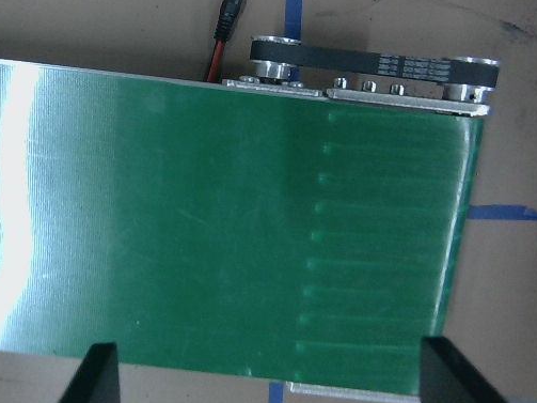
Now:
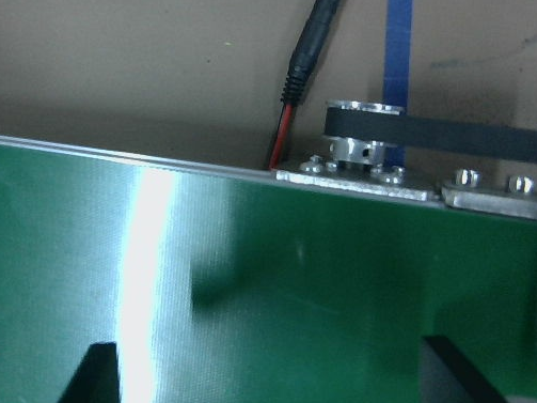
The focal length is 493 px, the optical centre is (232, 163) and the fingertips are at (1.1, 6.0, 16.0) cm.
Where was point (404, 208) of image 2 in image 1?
[304, 101]
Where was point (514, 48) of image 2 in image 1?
[367, 4]
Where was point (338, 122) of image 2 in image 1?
[260, 50]
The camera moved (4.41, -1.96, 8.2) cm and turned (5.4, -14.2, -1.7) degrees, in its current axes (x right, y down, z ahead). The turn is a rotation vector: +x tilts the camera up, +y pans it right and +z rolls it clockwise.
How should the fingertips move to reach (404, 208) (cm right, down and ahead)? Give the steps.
Match in image 1: (304, 101)
Lens distortion: small
Without the rotation = (304, 101) rotated by (-5.4, 14.2, 1.7) degrees = (437, 149)
Shift in y = 149 - 208 = -59 px
Pixels from centre = 149 - 163 = -14 px
Depth = (focal length * move down - pixels from centre * move ahead) / shift = (493 * (-1.96) - (-14) * 8.2) / (-59) = (-966.28 - (-114.8)) / (-59) = -851.48 / (-59) = 14.4 cm
Right of the camera = (x - centre x) * depth / focal length = (404 - 232) * 14.4 / 493 = 5.0 cm
Down from the camera = (y - centre y) * depth / focal length = (208 - 163) * 14.4 / 493 = 1.3 cm
Offset = (right, down, depth) - fingertips = (5.0, 1.3, 14.4) - (1.1, 6.0, 16.0) = (3.9, -4.7, -1.6) cm
Would the fingertips close on that exact spot? no
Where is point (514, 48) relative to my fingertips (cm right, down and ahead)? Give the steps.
Match in image 1: (367, 4)
Lens distortion: small
Without the rotation = (367, 4) rotated by (-5.4, 14.2, 1.7) degrees = (510, 46)
Shift in x = 510 - 514 = -4 px, too small to triangulate
Estimated depth ≈ 19.4 cm
Right of the camera = (x - centre x) * depth / focal length = (514 - 232) * 19.4 / 493 = 11.1 cm
Down from the camera = (y - centre y) * depth / focal length = (48 - 163) * 19.4 / 493 = -4.5 cm
Offset = (right, down, depth) - fingertips = (11.1, -4.5, 19.4) - (1.1, 6.0, 16.0) = (10.0, -10.5, 3.4) cm
Would the fingertips close on that exact spot? no
